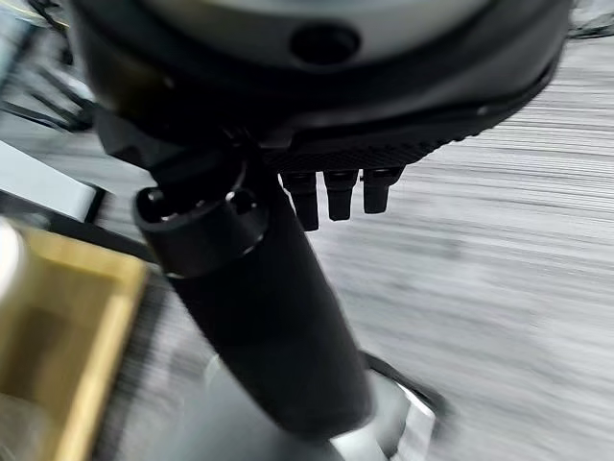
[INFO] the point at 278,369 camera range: 7 centimetres
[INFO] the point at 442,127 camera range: 6 centimetres
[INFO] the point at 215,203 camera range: 6 centimetres
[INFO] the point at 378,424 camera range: 23 centimetres
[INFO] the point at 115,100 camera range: 5 centimetres
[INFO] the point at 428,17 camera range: 4 centimetres
